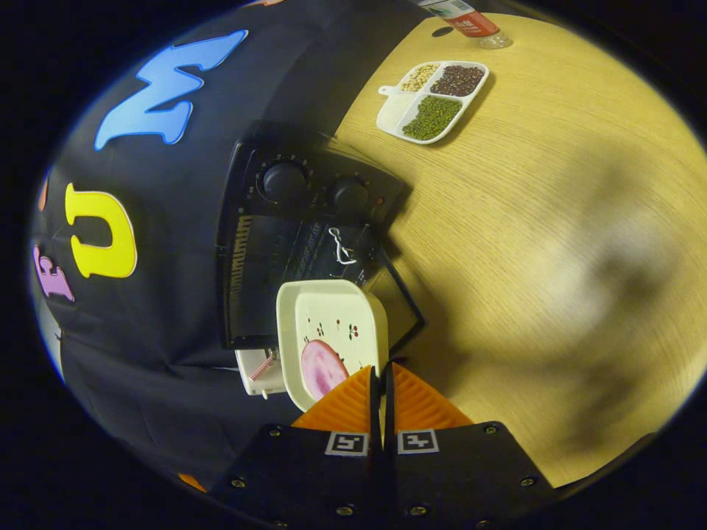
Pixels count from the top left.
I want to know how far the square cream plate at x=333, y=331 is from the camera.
~194 mm.

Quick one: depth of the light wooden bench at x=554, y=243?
~118 mm.

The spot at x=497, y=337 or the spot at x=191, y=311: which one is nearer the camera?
The spot at x=497, y=337.

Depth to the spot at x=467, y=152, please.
~179 mm.

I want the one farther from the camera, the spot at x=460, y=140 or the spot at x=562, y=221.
The spot at x=460, y=140.

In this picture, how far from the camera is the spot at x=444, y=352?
~198 mm.

